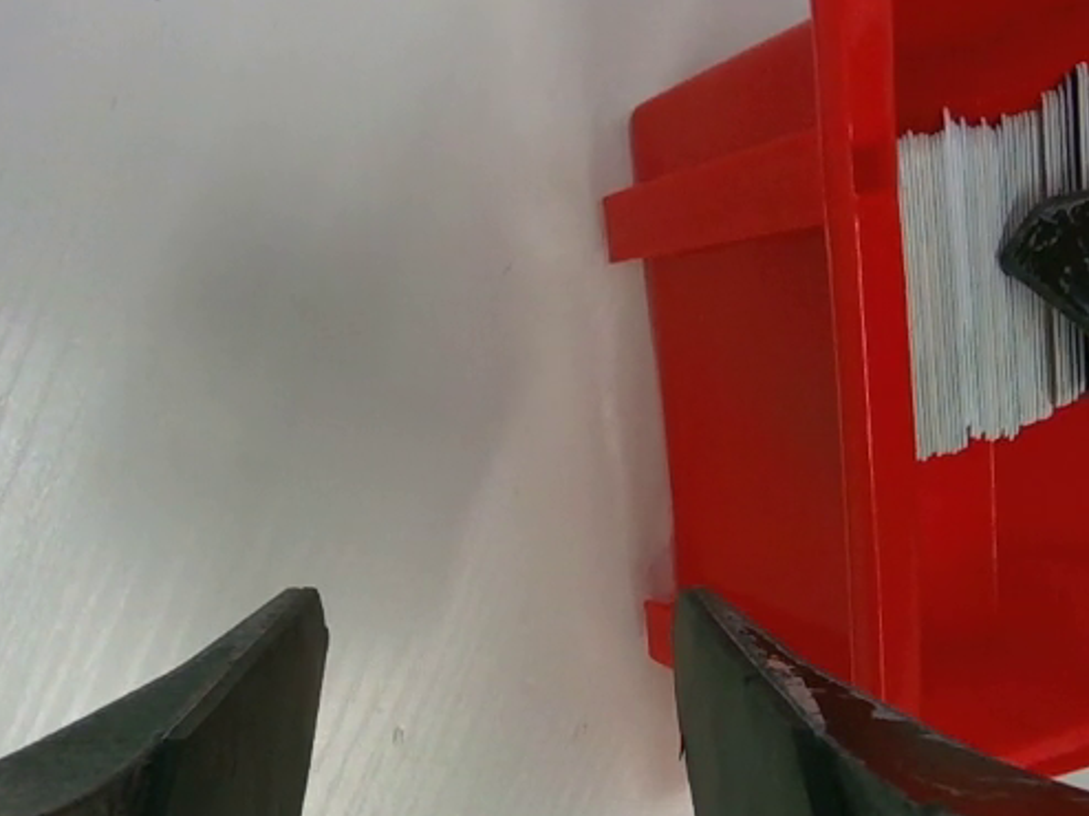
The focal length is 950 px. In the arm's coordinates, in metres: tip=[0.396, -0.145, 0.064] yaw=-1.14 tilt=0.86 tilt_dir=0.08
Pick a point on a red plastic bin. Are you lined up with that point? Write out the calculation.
Red plastic bin: at (1054, 585)
Where the gripper would land if it went straight down: (405, 558)
Gap right in the image ≈ 0.166 m
Gap up in the image ≈ -0.016 m
Image right, in the arm's axes = (cos(yaw), sin(yaw)) = (cos(-1.14), sin(-1.14)) = (0.418, -0.909)
Image up, in the arm's axes = (-sin(yaw), cos(yaw)) = (0.909, 0.418)
Move = gap right × image right + gap up × image up = 0.166 × (0.418, -0.909) + (-0.016) × (0.909, 0.418) = (0.055, -0.158) m
Target = tip + move = (0.396, -0.145) + (0.055, -0.158) = (0.451, -0.303) m
Length of the move = √(0.055² + (-0.158)²) = 0.167 m
Lined up (within 0.02 m)? 0.167 ≥ 0.02, so no
